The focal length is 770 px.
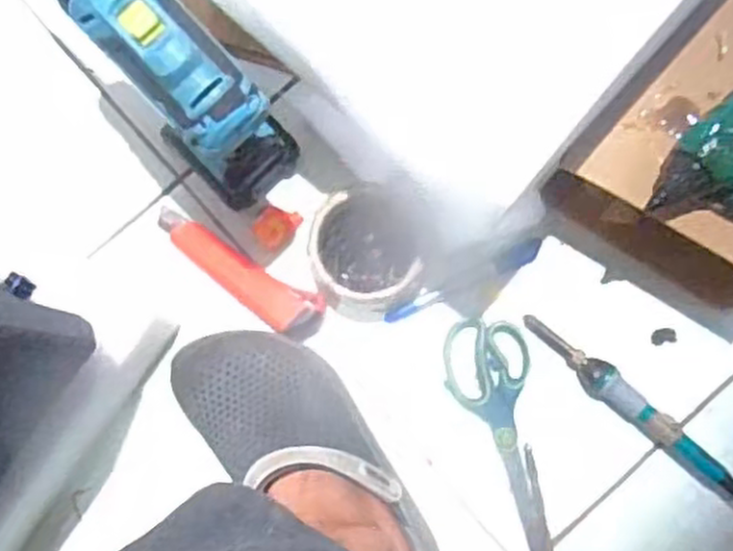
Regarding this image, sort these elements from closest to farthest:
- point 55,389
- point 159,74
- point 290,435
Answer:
1. point 159,74
2. point 55,389
3. point 290,435

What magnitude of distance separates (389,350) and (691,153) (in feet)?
0.840

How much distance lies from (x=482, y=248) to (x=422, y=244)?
0.150 ft

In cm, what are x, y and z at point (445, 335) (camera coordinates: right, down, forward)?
(6.0, 4.6, 58.3)

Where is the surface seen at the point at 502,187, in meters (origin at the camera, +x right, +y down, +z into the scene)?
(0.103, -0.067, 0.582)

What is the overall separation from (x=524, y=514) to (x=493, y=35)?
1.179 ft

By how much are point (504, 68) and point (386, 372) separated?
0.813 feet

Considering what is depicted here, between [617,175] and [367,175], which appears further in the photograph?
[367,175]

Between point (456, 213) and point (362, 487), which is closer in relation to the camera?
point (362, 487)

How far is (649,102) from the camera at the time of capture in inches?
19.88

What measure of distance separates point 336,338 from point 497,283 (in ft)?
0.429

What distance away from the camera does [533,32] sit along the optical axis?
1.903 feet

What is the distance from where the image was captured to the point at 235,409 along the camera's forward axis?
1.785ft

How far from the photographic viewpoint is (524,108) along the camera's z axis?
577 millimetres

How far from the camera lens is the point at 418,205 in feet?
1.937

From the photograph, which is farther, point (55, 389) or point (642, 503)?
point (642, 503)

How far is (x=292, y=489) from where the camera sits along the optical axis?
499 mm

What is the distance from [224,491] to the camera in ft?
1.339

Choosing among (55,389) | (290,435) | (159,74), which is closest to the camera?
(159,74)

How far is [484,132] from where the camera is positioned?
1.924 ft

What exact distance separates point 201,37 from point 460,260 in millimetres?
256

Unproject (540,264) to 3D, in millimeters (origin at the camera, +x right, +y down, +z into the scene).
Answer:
(132, -8, 585)

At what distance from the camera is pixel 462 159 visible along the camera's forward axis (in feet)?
1.925
